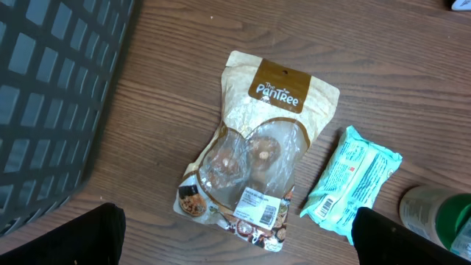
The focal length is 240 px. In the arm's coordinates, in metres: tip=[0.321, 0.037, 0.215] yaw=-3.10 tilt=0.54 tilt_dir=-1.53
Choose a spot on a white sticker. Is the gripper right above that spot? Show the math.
White sticker: at (257, 205)
Going straight down, the gripper lands at: (235, 174)
Gap right in the image ≈ 0.027 m
Gap up in the image ≈ -0.036 m
Image right, in the arm's axes = (cos(yaw), sin(yaw)) = (cos(-3.10), sin(-3.10)) = (-0.999, -0.042)
Image up, in the arm's axes = (-sin(yaw), cos(yaw)) = (0.042, -0.999)
Move = gap right × image right + gap up × image up = 0.027 × (-0.999, -0.042) + (-0.036) × (0.042, -0.999) = (-0.028, 0.035) m
New position = tip + move = (0.321, 0.037) + (-0.028, 0.035) = (0.293, 0.072) m
Length of the move = √((-0.028)² + 0.035²) = 0.045 m
Lined up (within 0.02 m)? 0.045 ≥ 0.02, so no
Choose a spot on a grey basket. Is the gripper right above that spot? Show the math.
Grey basket: at (62, 35)
Going straight down, the gripper lands at: (235, 174)
Gap right in the image ≈ -0.139 m
Gap up in the image ≈ 0.118 m
Image right, in the arm's axes = (cos(yaw), sin(yaw)) = (cos(-3.10), sin(-3.10)) = (-0.999, -0.042)
Image up, in the arm's axes = (-sin(yaw), cos(yaw)) = (0.042, -0.999)
Move = gap right × image right + gap up × image up = -0.139 × (-0.999, -0.042) + 0.118 × (0.042, -0.999) = (0.144, -0.112) m
New position = tip + move = (0.321, 0.037) + (0.144, -0.112) = (0.465, -0.075) m
Length of the move = √(0.144² + (-0.112)²) = 0.182 m
Lined up (within 0.02 m)? 0.182 ≥ 0.02, so no
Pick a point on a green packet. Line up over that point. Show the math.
Green packet: at (363, 164)
Going straight down, the gripper lands at: (235, 174)
Gap right in the image ≈ 0.155 m
Gap up in the image ≈ 0.013 m
Image right, in the arm's axes = (cos(yaw), sin(yaw)) = (cos(-3.10), sin(-3.10)) = (-0.999, -0.042)
Image up, in the arm's axes = (-sin(yaw), cos(yaw)) = (0.042, -0.999)
Move = gap right × image right + gap up × image up = 0.155 × (-0.999, -0.042) + 0.013 × (0.042, -0.999) = (-0.154, -0.019) m
New position = tip + move = (0.321, 0.037) + (-0.154, -0.019) = (0.167, 0.018) m
Length of the move = √((-0.154)² + (-0.019)²) = 0.155 m
Lined up to begin with (within 0.02 m)? 0.155 ≥ 0.02, so no
